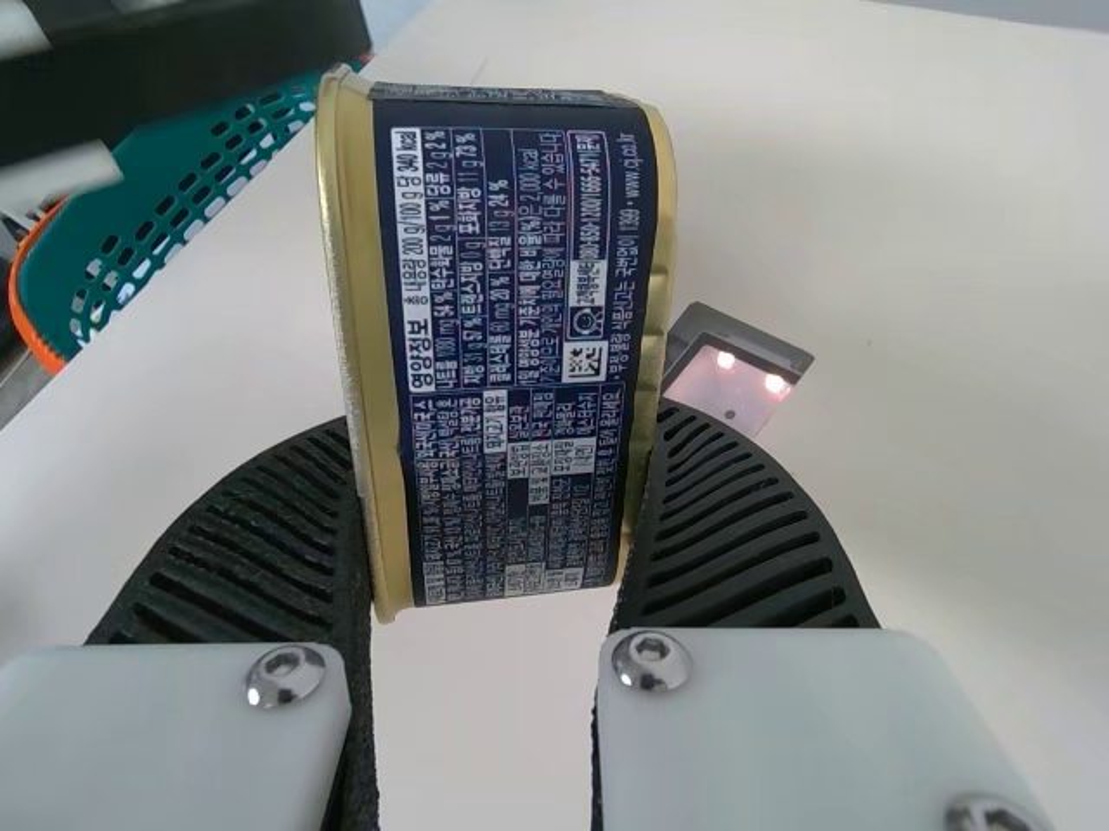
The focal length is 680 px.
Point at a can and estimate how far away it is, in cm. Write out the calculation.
Pixel: (498, 220)
Edges: (338, 346), (668, 316)
Size in pixels = √((668 − 338)² + (346 − 316)²) = 331 px
Actual size ≈ 4.4 cm
Distance = focal length × actual size ÷ size in pixels = 680 × 4.4 ÷ 331 = 9.0 cm
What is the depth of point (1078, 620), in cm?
20.8
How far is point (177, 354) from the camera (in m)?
0.436
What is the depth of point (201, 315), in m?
0.445
